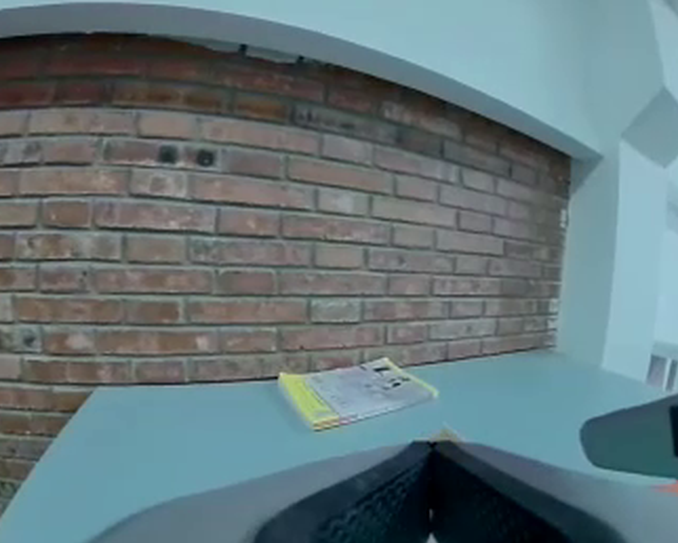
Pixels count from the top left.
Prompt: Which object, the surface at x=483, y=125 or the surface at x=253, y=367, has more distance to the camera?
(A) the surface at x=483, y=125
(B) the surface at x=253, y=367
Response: A

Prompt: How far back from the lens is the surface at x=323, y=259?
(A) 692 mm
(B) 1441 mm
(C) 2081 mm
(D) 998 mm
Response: A

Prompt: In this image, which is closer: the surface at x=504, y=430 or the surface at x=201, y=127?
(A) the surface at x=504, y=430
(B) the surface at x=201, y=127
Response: A

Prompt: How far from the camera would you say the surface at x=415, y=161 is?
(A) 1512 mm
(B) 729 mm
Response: B

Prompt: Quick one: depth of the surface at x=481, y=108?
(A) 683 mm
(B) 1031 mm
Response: A

